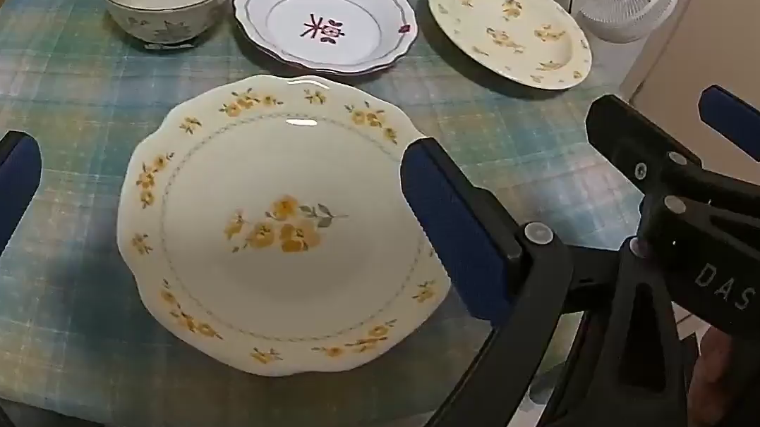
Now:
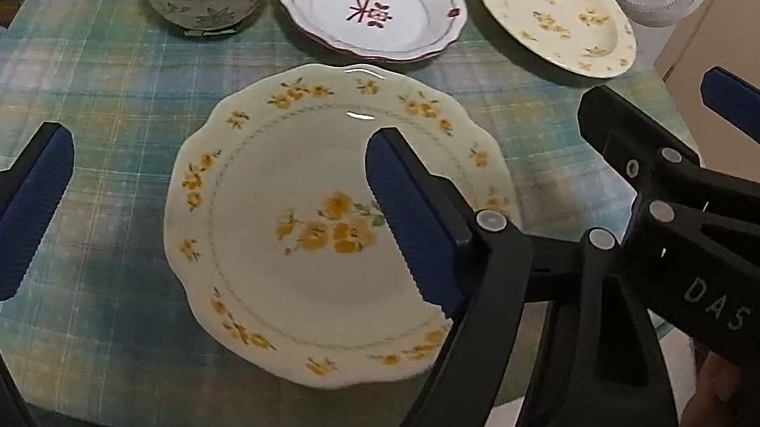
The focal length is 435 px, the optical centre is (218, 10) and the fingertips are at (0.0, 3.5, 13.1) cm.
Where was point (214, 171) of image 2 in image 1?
[167, 173]
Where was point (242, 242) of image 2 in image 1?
[192, 239]
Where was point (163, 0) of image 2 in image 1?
[124, 14]
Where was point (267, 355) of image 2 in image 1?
[213, 343]
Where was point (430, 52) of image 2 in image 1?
[378, 65]
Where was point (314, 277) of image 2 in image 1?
[261, 274]
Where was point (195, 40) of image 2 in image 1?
[154, 53]
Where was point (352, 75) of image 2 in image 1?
[300, 85]
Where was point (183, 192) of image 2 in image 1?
[137, 191]
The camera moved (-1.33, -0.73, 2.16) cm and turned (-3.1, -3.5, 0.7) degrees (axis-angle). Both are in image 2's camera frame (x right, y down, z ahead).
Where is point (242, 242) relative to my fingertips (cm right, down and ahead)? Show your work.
In image 1: (192, 239)
Lens distortion: large, but it mostly cancels out here
Without the rotation = (192, 239) rotated by (3.1, 3.5, -0.7) degrees = (222, 210)
Shift in y = 210 - 242 = -32 px
Pixels from centre = 210 - 10 = 200 px
Depth = (focal length * move down - pixels from centre * move ahead) / shift = (435 * (-0.73) - 200 * 2.16) / (-32) = (-317.55 - 432) / (-32) = -749.55 / (-32) = 23.4 cm
Right of the camera ≈ 1.4 cm
Down from the camera ≈ 13.9 cm
Offset = (right, down, depth) - fingertips = (1.4, 13.9, 23.4) - (0.0, 3.5, 13.1) = (1.4, 10.4, 10.3) cm
Between the fingers? no
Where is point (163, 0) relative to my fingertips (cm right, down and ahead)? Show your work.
In image 1: (124, 14)
Lens distortion: too large to triangulate
Depth by eye ≈ 32.4 cm
Right of the camera = (x - centre x) * depth / focal length = (163 - 218) * 32.4 / 435 = -4.1 cm
Down from the camera = (y - centre y) * depth / focal length = (0 - 10) * 32.4 / 435 = -0.7 cm
Offset = (right, down, depth) - fingertips = (-4.1, -0.7, 32.4) - (0.0, 3.5, 13.1) = (-4.1, -4.2, 19.3) cm
Between the fingers? no
